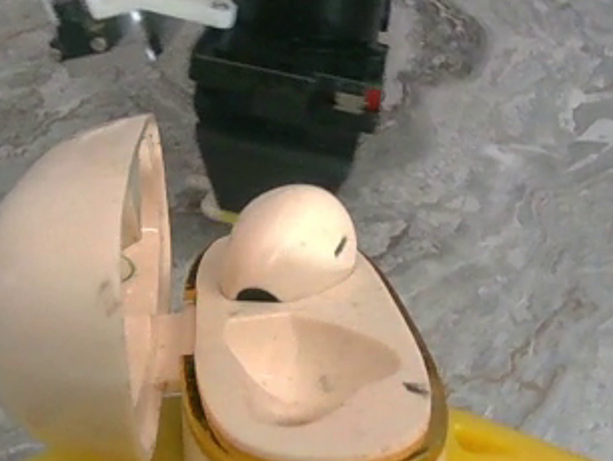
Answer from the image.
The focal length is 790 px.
the spot at pixel (1, 115) or the spot at pixel (467, 447) in front	The spot at pixel (467, 447)
sensor-to-lid at (65, 279) distance	5.7 cm
direct distance the pinkish charging case at (305, 379)–the lid at (65, 279)	2.0 cm
the pinkish charging case at (305, 379) distance from viewpoint	6.3 cm
the spot at pixel (219, 267) range from camera	7.5 cm
measured depth of the spot at pixel (135, 177)	6.5 cm
